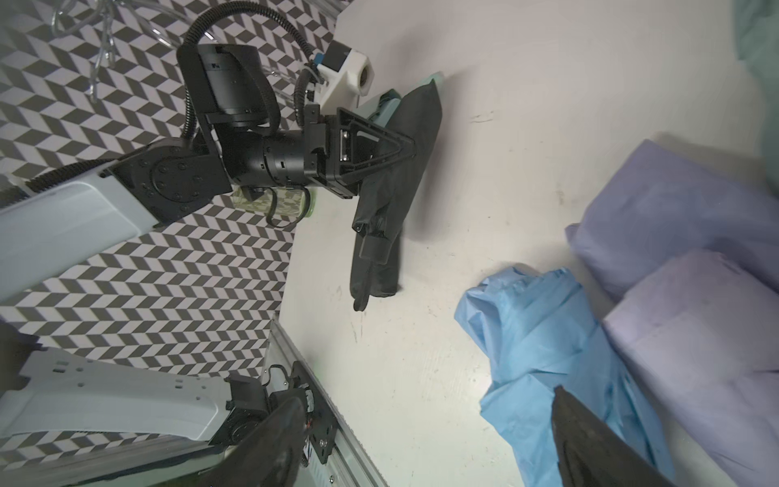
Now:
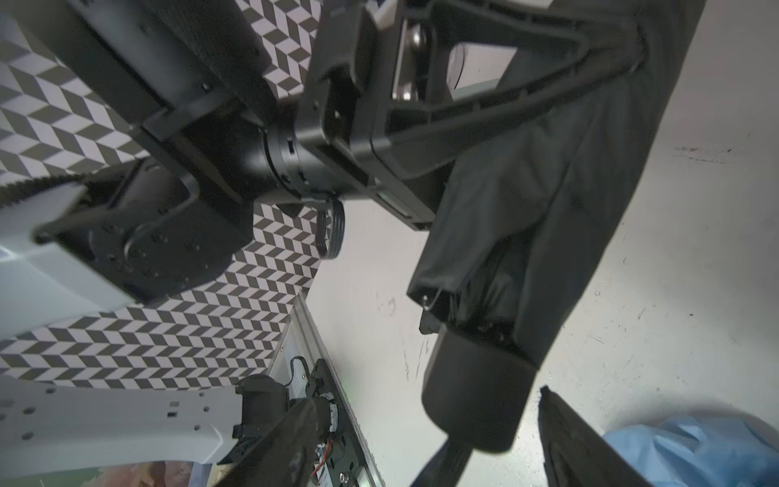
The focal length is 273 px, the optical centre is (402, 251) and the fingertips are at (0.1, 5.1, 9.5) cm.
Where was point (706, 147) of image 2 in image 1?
[483, 113]
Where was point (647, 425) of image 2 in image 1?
[469, 289]
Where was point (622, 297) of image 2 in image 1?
[460, 222]
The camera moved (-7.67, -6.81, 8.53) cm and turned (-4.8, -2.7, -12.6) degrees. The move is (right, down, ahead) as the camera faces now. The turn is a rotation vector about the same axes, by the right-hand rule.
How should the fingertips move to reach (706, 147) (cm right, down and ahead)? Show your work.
Same point in image 1: (483, 113)
Lens distortion: small
With the camera's turn undone = (483, 113) rotated by (4.8, 2.7, 12.6) degrees = (534, 105)
Parallax in x = 534 − 706 = -172 px
Pixels from centre = 534 − 402 = 132 px
Depth = (focal length × move right − pixels from centre × move ahead) ÷ parallax = (273 × (-7.67) − 132 × 8.53) ÷ (-172) = (-2093.91 − 1125.96) ÷ (-172) = -3219.87 ÷ (-172) = 18.7 cm
Right of the camera ≈ 20.8 cm
Down from the camera ≈ -6.7 cm
From the fingertips = (right, down, depth) − fingertips = (20.8, -6.7, 18.7) − (0.1, 5.1, 9.5) = (20.7, -11.8, 9.2) cm
Between the fingers? no
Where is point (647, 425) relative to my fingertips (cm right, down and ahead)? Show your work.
Same point in image 1: (469, 289)
Lens distortion: small
With the camera's turn undone = (469, 289) rotated by (4.8, 2.7, 12.6) degrees = (474, 281)
Parallax in x = 474 − 647 = -173 px
Pixels from centre = 474 − 402 = 72 px
Depth = (focal length × move right − pixels from centre × move ahead) ÷ parallax = (273 × (-7.67) − 72 × 8.53) ÷ (-173) = (-2093.91 − 614.16) ÷ (-173) = -2708.07 ÷ (-173) = 15.7 cm
Right of the camera ≈ 14.1 cm
Down from the camera ≈ 9.4 cm
From the fingertips = (right, down, depth) − fingertips = (14.1, 9.4, 15.7) − (0.1, 5.1, 9.5) = (14.0, 4.3, 6.2) cm
Between the fingers? no
